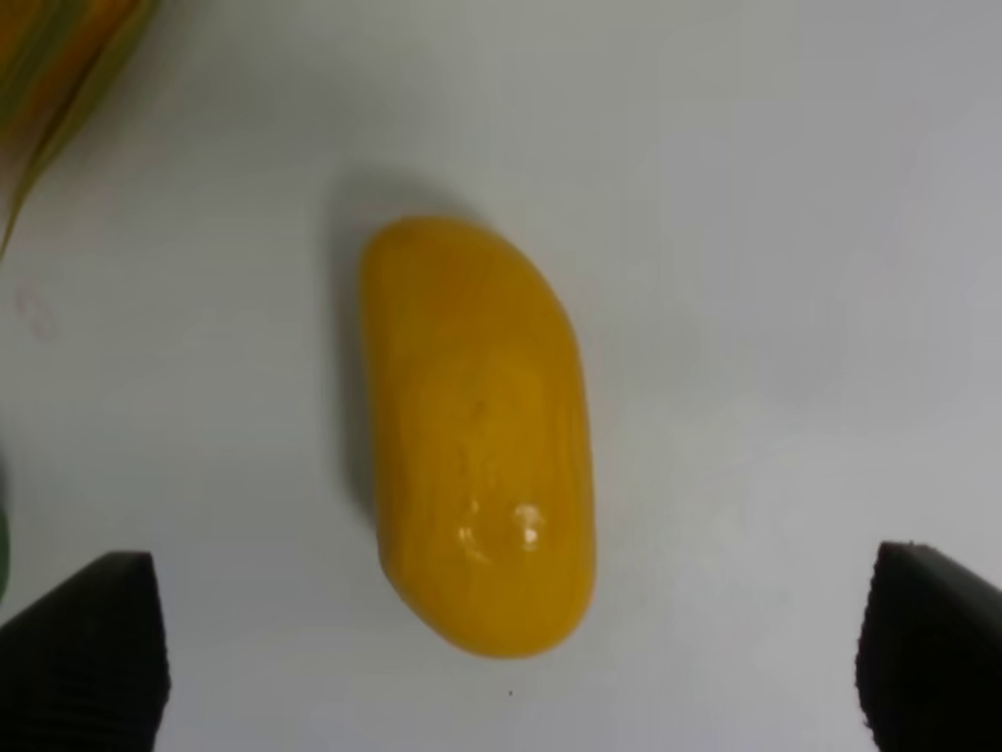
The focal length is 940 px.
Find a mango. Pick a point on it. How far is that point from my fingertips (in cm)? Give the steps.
Where the fingertips would meet: at (534, 624), depth ≈ 12.0 cm
Mango: at (486, 509), depth ≈ 23.5 cm
Forward = object depth - fingertip depth = 23.5 - 12.0 = 11.5 cm
Right of the fingertips ≈ -0.7 cm
Down from the fingertips ≈ 0.1 cm
Total distance = √(forward² + right² + down²) = √(11.5² + (-0.7)² + 0.1²) = 11.5 cm
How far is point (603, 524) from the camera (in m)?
0.277
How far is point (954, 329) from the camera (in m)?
0.277
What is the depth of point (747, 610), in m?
0.283
